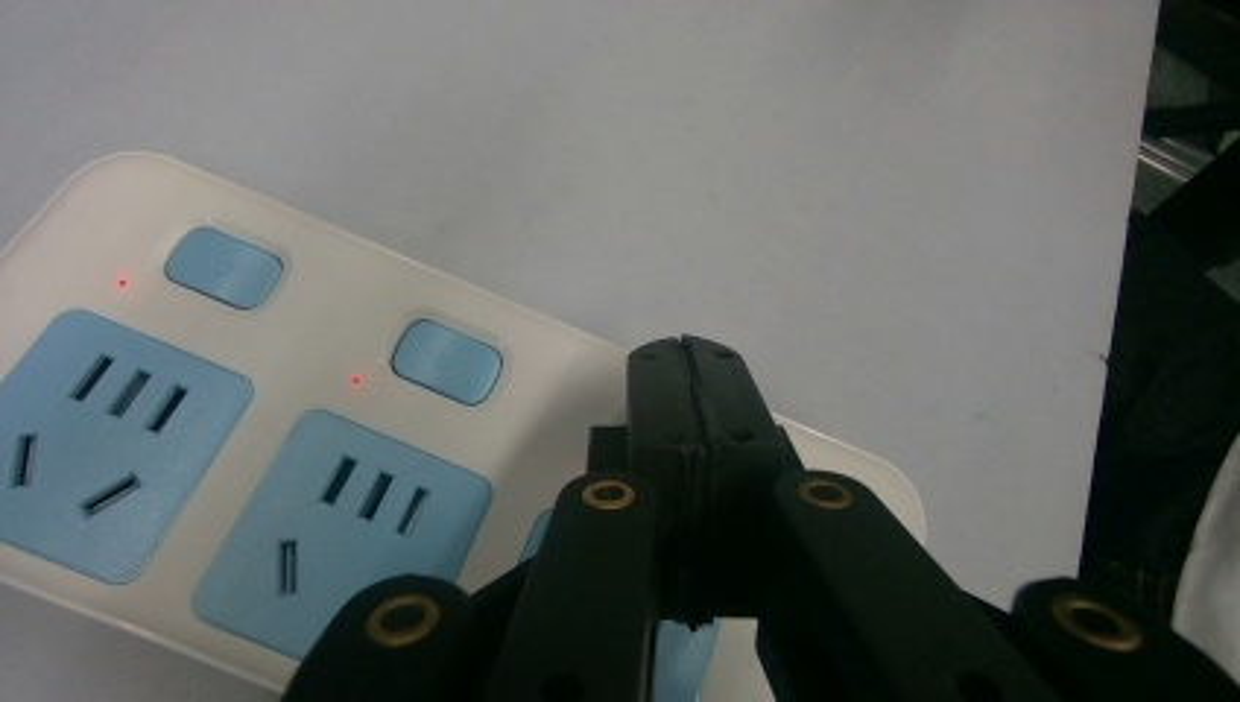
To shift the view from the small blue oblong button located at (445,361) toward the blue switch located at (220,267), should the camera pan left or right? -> left
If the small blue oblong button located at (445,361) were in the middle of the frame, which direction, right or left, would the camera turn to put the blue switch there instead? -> left
